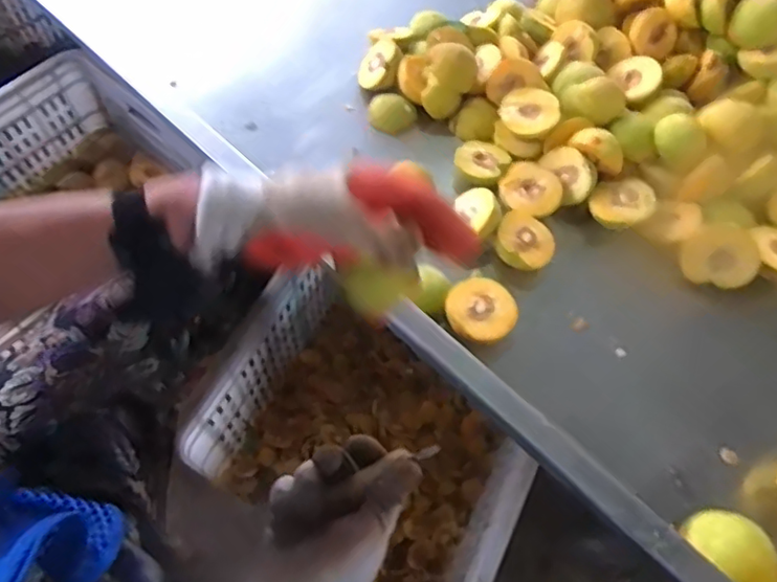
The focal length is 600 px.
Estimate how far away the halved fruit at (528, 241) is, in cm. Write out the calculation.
Endpoints: (494, 243), (555, 243)
Real span ≈ 6.1 cm
Span in the image = 555 - 494 = 61 px
Distance from the camera = focal length * real span / span in the image = 600 * 6.1 / 61 = 60.0 cm
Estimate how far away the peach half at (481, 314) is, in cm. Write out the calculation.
Endpoints: (444, 310), (518, 310)
Real span ≈ 6.9 cm
Span in the image = 518 - 444 = 74 px
Distance from the camera = focal length * real span / span in the image = 600 * 6.9 / 74 = 55.9 cm
